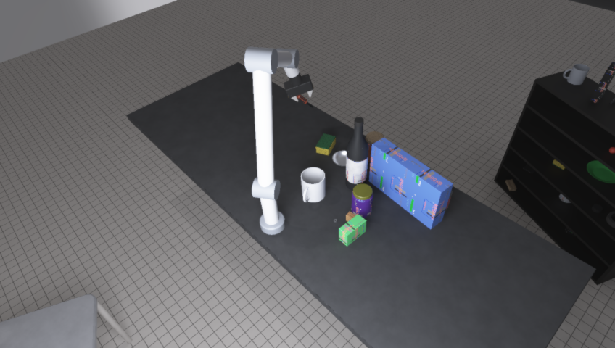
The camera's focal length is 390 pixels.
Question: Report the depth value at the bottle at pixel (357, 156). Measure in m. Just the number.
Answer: 1.34

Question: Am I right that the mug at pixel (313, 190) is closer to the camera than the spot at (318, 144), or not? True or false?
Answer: True.

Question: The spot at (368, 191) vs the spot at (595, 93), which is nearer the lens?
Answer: spot at (368, 191)

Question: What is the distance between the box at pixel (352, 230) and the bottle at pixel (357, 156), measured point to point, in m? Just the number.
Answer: 0.25

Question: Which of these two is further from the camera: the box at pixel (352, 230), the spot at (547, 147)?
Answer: spot at (547, 147)

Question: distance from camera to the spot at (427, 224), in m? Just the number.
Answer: 1.32

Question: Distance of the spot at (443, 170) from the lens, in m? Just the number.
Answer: 2.78

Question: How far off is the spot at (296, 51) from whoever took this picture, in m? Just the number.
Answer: 1.37

